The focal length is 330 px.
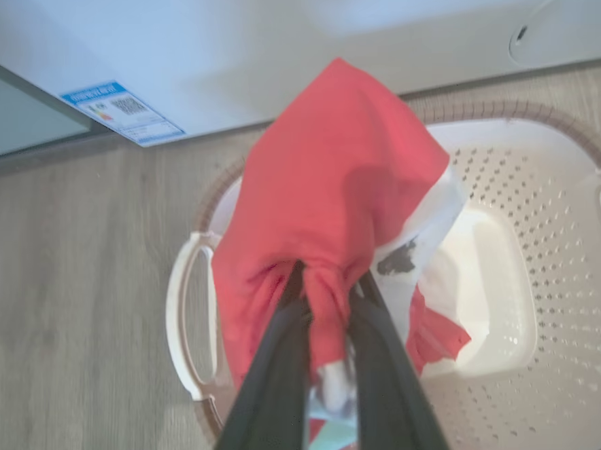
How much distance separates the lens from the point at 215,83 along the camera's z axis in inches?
13.57

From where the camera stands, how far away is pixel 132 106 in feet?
1.251

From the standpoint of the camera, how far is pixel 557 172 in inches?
8.44

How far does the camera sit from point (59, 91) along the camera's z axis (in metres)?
0.352

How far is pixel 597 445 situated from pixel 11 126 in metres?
0.608

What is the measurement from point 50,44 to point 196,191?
0.224 meters

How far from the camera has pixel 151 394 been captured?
1.432 ft

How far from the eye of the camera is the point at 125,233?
1.646 ft

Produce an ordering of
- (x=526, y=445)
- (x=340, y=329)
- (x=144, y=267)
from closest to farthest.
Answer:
(x=340, y=329) → (x=526, y=445) → (x=144, y=267)

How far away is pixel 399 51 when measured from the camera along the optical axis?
0.298m

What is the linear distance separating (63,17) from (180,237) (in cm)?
27.2

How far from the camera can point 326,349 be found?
3.02 inches

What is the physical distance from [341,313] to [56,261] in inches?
23.14

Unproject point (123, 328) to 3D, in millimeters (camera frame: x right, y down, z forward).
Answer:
(-231, 137, 470)

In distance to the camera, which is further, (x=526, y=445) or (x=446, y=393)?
(x=446, y=393)

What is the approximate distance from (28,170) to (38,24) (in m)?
0.423

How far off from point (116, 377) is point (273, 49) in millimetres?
441

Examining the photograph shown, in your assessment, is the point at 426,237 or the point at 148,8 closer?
the point at 426,237

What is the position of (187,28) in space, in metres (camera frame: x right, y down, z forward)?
(-0.089, -0.156, 0.271)

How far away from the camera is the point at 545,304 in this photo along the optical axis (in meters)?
0.263

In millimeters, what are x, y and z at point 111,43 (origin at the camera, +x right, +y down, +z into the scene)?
(-154, -150, 286)

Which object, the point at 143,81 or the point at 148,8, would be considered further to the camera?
the point at 143,81

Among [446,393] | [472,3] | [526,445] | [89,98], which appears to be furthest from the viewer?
[89,98]
